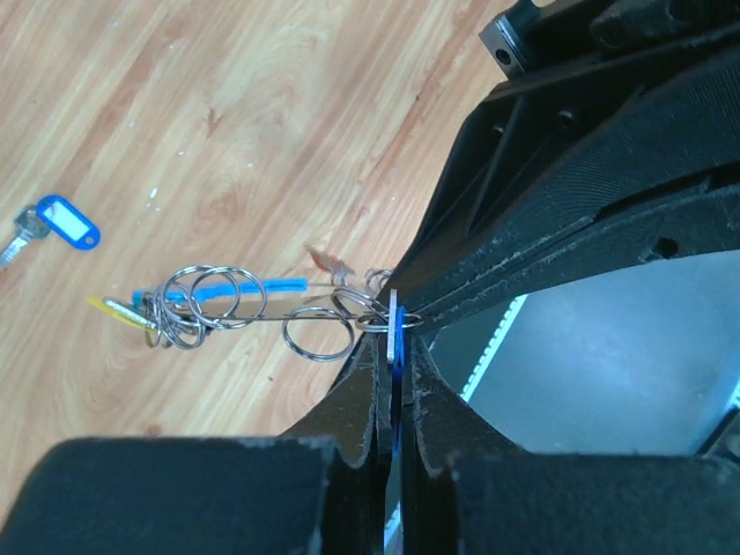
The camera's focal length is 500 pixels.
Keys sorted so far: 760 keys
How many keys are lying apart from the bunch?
There is one key lying apart from the bunch.

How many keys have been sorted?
So far, 760 keys have been sorted.

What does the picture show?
A black gripper holds a bunch of metal rings and colored tags above a wood-grain surface, with a separate blue-tagged key lying to the left.

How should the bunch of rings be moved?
Keep a firm grip on it and move it slowly, so the dangling rings don't swing or snag.

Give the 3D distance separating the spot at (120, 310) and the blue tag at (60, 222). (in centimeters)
7.8

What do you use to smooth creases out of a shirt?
An iron

